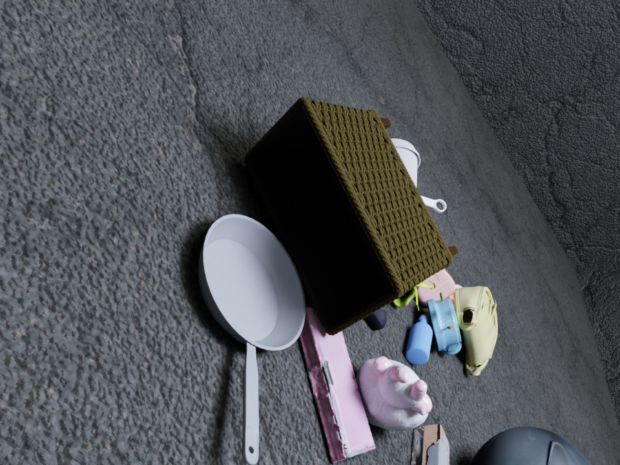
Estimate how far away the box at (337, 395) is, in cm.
91.4
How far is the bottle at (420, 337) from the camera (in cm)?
124.0
